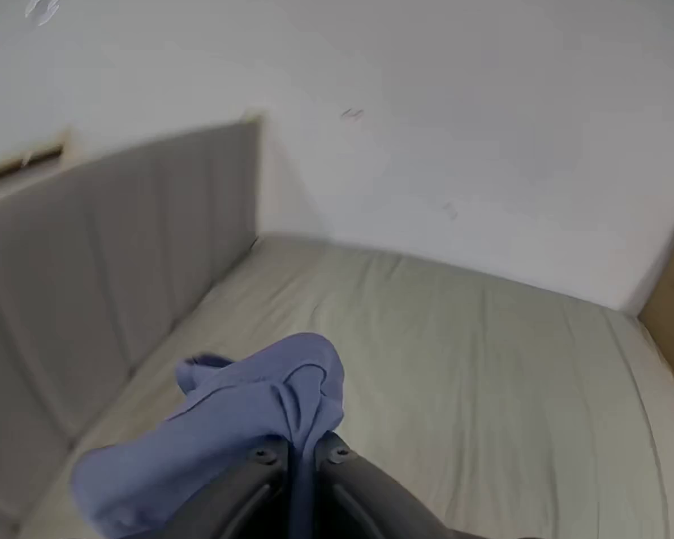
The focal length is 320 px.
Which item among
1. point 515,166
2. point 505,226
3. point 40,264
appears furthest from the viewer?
point 505,226

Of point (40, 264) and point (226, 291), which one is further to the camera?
point (226, 291)

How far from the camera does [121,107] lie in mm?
897

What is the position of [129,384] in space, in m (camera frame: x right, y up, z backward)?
(-0.352, -0.191, -0.447)

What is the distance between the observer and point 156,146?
444 mm

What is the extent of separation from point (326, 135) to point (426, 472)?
33.43 inches

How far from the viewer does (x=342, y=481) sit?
0.073 m

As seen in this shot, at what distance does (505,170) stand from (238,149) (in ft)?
2.395

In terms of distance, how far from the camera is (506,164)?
0.831 metres

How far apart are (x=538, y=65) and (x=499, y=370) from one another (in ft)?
2.675

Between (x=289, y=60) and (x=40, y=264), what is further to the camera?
(x=289, y=60)

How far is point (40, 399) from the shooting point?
25.9 cm

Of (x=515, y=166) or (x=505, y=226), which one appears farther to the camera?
(x=505, y=226)

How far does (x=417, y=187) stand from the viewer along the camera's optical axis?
2.989ft

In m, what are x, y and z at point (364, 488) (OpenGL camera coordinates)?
(0.008, -0.055, -0.069)

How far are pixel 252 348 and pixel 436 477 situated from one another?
395mm

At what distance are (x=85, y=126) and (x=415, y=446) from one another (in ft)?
4.877

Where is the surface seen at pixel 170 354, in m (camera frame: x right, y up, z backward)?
(-0.313, -0.157, -0.537)

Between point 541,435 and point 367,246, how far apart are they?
2.369 feet

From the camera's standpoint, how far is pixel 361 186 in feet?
3.072

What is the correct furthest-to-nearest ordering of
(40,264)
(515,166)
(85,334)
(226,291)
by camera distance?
(515,166) > (226,291) > (85,334) > (40,264)

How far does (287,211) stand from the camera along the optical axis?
3.290 feet

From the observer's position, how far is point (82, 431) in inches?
13.03
